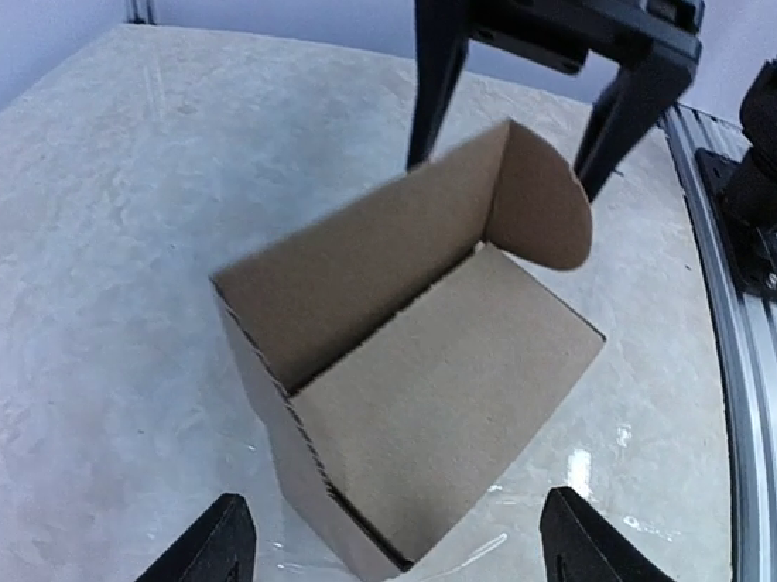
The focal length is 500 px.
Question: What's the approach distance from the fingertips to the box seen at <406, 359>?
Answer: 6 centimetres.

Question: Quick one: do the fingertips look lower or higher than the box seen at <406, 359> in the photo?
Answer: Lower.

